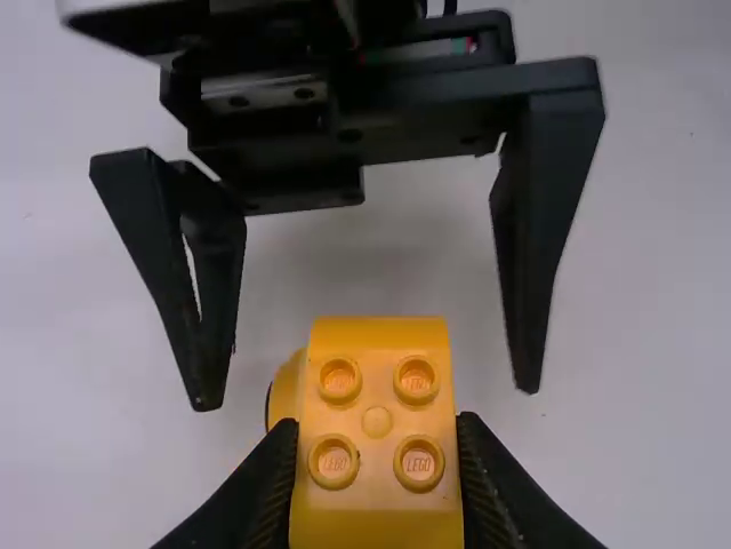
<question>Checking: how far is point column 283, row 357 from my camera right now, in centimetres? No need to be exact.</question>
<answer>20 centimetres from the camera.</answer>
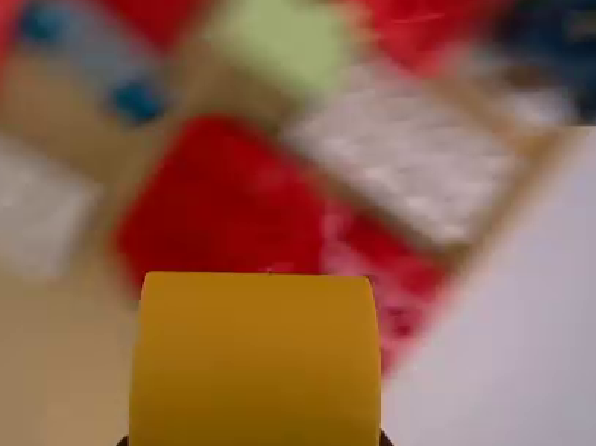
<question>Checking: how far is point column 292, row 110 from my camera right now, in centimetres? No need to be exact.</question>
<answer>18 centimetres from the camera.</answer>
